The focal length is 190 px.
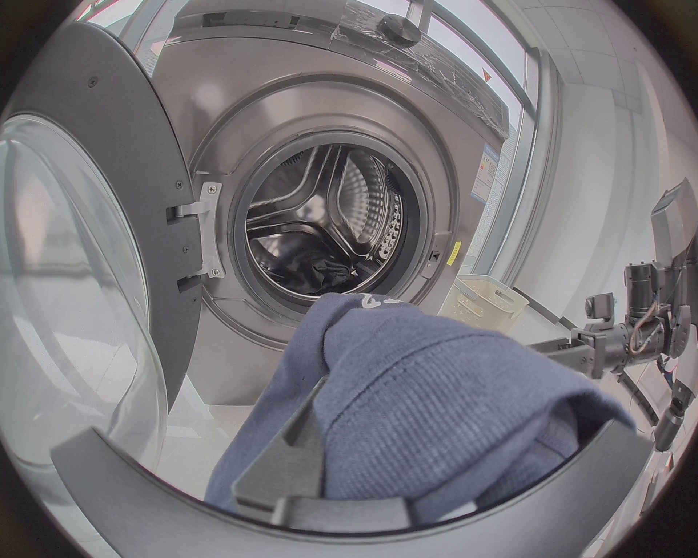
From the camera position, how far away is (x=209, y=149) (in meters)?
0.159

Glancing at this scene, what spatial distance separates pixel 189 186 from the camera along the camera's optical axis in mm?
143

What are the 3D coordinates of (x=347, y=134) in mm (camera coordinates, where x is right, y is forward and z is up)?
(-2, 199, 179)

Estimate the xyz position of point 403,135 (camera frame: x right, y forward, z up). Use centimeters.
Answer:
(7.8, 22.3, 20.3)

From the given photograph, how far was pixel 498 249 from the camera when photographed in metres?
1.552

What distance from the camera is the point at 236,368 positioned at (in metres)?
0.327

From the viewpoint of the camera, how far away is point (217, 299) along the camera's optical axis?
10.08 inches

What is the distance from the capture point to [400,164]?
0.780 feet

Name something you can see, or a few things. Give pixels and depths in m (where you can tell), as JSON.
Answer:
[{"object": "drum", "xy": [327, 226], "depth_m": 0.538}, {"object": "open door", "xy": [79, 217]}]

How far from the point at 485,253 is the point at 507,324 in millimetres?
1433

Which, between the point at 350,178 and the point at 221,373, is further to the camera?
the point at 350,178

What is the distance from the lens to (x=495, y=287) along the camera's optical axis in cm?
78.8

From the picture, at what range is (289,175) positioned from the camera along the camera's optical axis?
1.461 ft

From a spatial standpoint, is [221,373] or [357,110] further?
[221,373]

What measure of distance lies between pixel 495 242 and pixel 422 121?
1927 mm

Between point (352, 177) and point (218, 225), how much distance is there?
40.9 cm

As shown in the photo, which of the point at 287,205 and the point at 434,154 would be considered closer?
the point at 434,154

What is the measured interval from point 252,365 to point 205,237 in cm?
26.4
